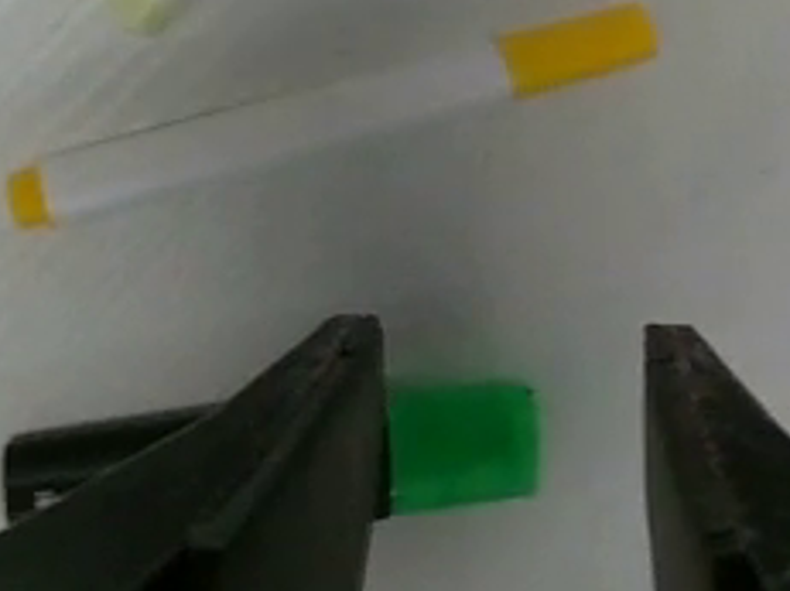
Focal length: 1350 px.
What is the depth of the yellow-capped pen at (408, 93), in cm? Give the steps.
Physical size ≈ 12.5 cm
Edge pixels: (7, 202), (654, 27)
Size in pixels = √((654 - 7)² + (202 - 27)²) = 670 px
Depth = focal length · physical size / size in pixels = 1350 · 12.5 / 670 = 25.2 cm
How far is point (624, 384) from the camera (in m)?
0.298
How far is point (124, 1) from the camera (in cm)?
23.3
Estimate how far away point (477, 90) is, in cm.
26.0
